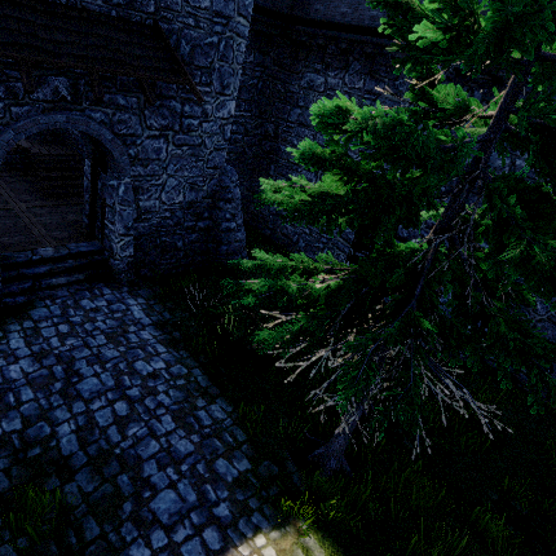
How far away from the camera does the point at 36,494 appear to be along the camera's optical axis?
19.8ft

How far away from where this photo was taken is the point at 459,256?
5214mm

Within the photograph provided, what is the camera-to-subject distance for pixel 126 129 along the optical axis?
9666mm

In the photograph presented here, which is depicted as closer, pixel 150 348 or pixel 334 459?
pixel 334 459

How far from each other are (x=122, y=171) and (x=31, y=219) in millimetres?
4106

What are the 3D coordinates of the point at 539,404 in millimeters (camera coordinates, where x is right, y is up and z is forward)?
(2510, -1205, 4250)

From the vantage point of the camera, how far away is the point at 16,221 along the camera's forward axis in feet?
38.2

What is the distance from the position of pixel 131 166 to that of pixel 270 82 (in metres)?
7.92

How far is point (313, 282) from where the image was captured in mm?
5356

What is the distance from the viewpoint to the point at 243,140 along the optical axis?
1631 cm

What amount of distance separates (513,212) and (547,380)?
168 cm

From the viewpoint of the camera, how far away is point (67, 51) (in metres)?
7.55

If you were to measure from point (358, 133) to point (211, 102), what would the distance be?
8605 millimetres

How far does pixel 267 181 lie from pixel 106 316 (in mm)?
6239

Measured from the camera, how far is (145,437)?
707 cm

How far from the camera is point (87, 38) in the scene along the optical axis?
25.7 ft

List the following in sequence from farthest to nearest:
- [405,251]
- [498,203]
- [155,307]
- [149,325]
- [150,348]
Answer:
1. [155,307]
2. [149,325]
3. [150,348]
4. [405,251]
5. [498,203]

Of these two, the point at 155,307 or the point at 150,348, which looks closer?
the point at 150,348

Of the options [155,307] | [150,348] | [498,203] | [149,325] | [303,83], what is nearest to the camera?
[498,203]

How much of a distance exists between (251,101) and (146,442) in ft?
42.5

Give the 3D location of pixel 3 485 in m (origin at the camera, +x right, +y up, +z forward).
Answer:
(-4.10, -3.07, 5.98)

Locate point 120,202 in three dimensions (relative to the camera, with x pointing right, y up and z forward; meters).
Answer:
(-4.10, 1.98, 10.37)

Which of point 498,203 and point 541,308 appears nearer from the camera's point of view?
point 498,203
